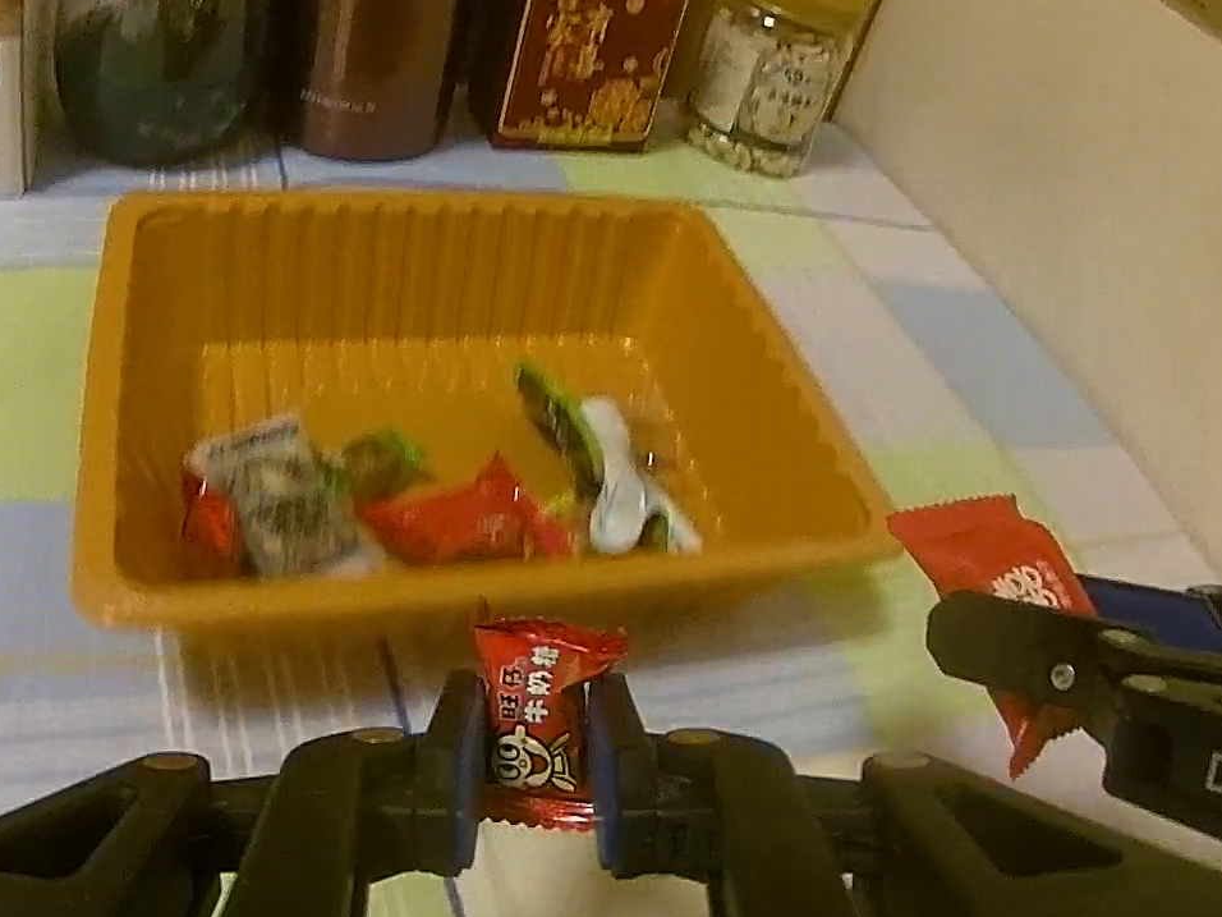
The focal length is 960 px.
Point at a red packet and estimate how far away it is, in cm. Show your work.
Position in the image: (534, 665)
Endpoints: (522, 822), (553, 621)
Apparent size = sqrt((553 - 522)^2 + (822 - 621)^2) = 203 px
Physical size ≈ 3.3 cm
Depth = focal length * physical size / apparent size = 960 * 3.3 / 203 = 15.6 cm
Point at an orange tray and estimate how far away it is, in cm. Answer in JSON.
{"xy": [357, 312], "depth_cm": 41.6}
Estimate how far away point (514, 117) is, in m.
0.56
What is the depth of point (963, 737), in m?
0.35
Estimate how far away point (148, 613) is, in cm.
23.7
